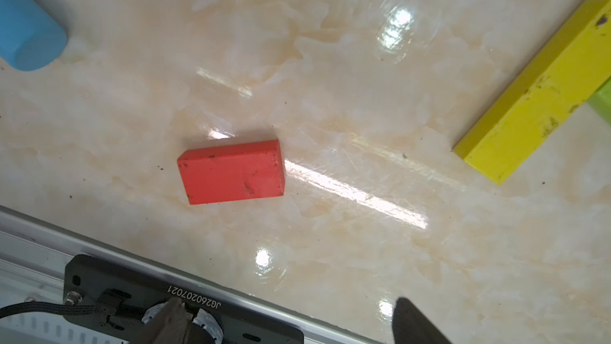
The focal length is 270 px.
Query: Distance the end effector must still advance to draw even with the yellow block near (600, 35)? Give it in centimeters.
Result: Approx. 7.0 centimeters.
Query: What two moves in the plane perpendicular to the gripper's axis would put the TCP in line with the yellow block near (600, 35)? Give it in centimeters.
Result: Right 13.9 centimeters; up 8.0 centimeters.
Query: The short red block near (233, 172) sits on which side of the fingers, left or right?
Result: Left.
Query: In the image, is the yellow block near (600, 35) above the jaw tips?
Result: Yes.
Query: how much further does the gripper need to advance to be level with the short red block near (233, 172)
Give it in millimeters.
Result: Approx. 80 millimeters.
